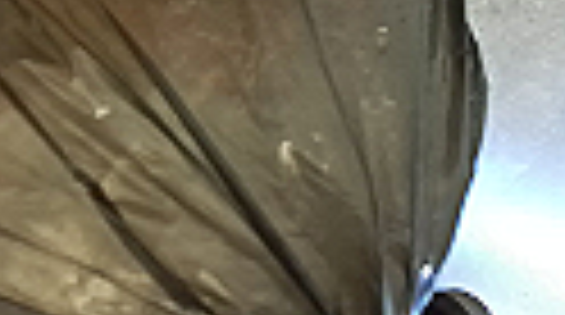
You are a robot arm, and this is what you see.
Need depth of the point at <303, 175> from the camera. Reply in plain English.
131 millimeters.
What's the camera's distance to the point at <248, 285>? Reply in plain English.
Around 128 millimeters.
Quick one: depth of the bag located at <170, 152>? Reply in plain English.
131 millimeters or so.
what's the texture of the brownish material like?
wrinkled and a bit shiny
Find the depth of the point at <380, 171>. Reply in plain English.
Estimated at 135 millimeters.
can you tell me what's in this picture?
it's a blurry close-up of a creased, shiny brownish material with dark folds running across it, next to a pale, bright surface on the right.
